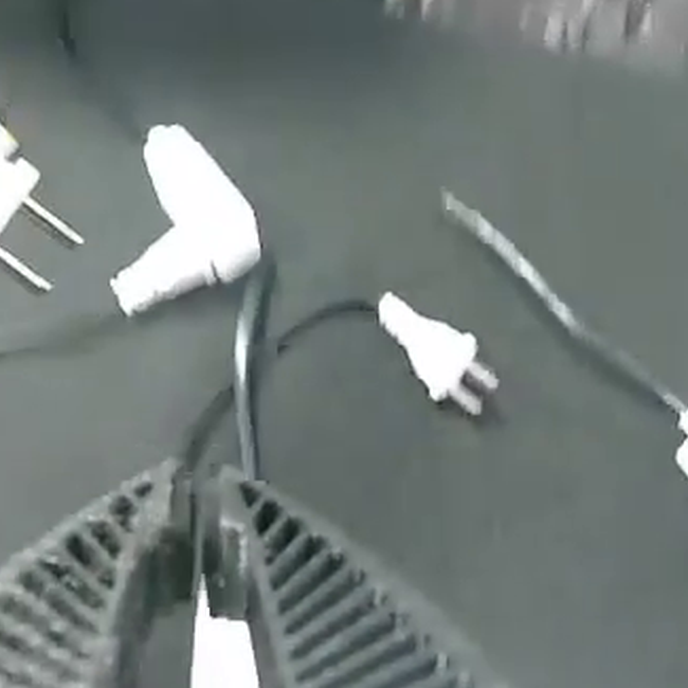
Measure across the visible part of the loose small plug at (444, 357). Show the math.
Actual size ≈ 4.8 cm
Opposite edges: (411, 307), (481, 411)
Size in pixels = sqrt((481 - 411)^2 + (411 - 307)^2) = 125 px
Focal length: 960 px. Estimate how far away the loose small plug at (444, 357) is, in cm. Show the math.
Depth = focal length * actual size / size in pixels = 960 * 4.8 / 125 = 36.9 cm
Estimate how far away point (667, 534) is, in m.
0.348
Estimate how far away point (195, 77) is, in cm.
42.4
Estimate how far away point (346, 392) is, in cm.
37.0
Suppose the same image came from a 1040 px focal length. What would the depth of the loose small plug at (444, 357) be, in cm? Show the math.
Depth = focal length * actual size / size in pixels = 1040 * 4.8 / 125 = 39.9 cm
